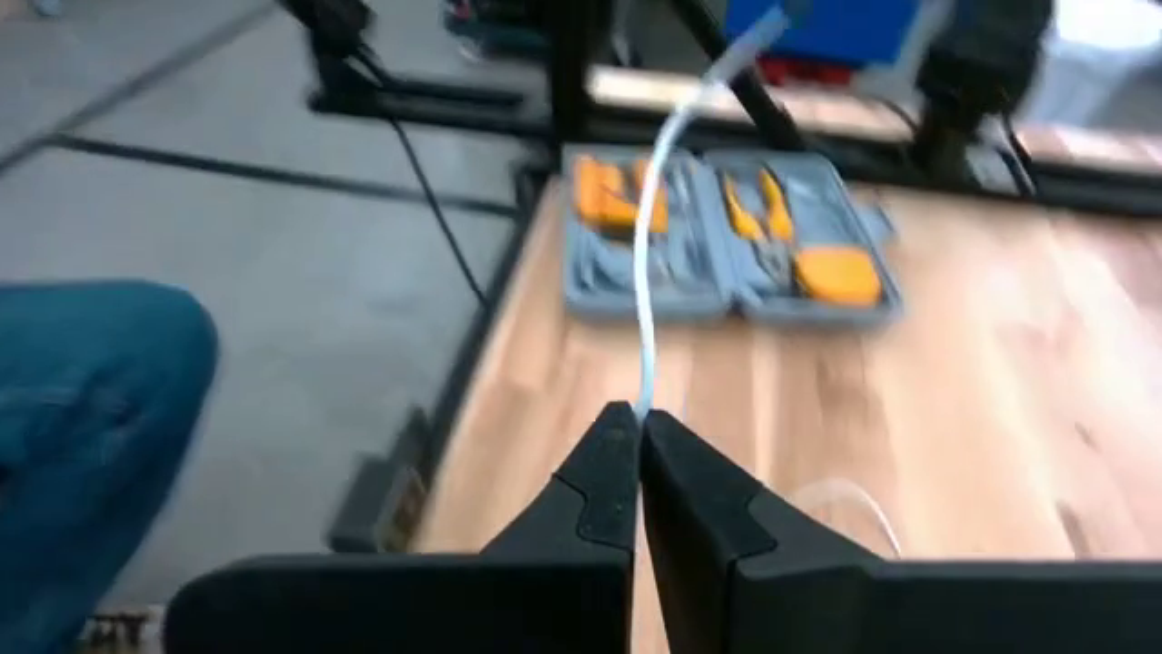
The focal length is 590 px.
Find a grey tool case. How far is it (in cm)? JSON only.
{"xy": [712, 275], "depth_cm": 43.8}
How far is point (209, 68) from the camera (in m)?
2.245
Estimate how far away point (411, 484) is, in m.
0.292
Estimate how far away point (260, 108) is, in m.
2.062
